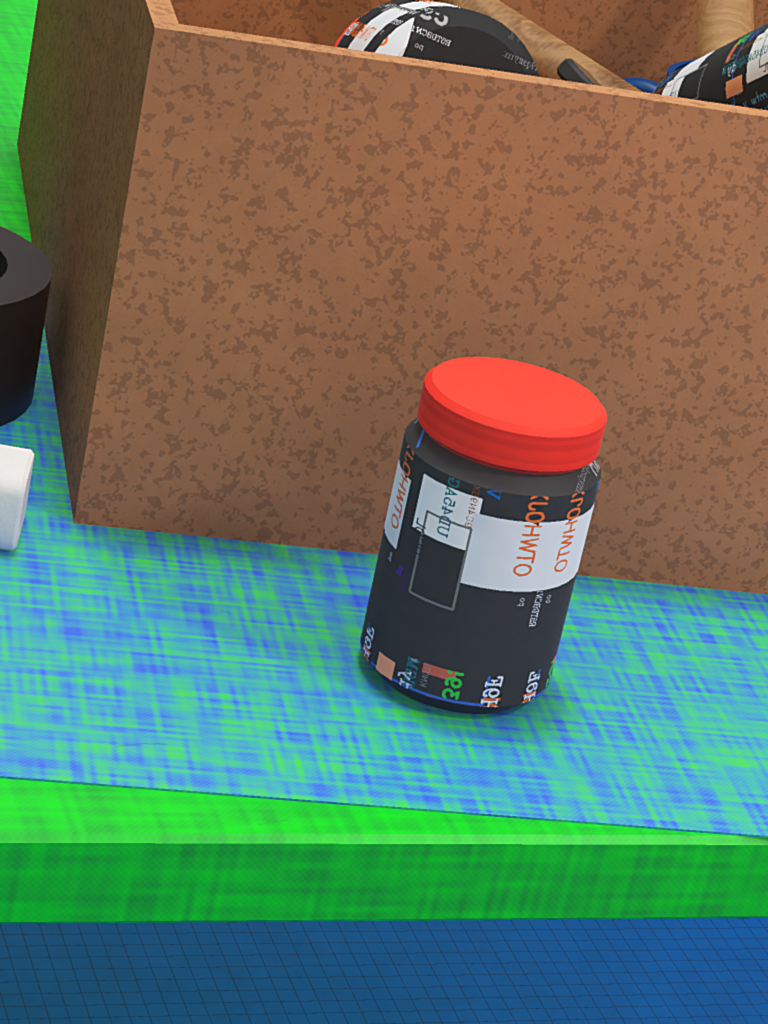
The camera depth at the spot at (495, 61) is nine hundred ninety-four millimetres.
The estimated depth of the jar seen at (484, 535) from the camera is eight hundred millimetres.
The distance between the camera and the spot at (693, 92) comes out to one thousand sixteen millimetres.
Looking through the camera, the spot at (83, 212) is about nine hundred sixty-four millimetres away.
The straight-line distance between the spot at (83, 212) and the spot at (307, 445) is one hundred thirty-three millimetres.
Seen from the camera, the spot at (182, 71) lies at a depth of eight hundred thirty-eight millimetres.
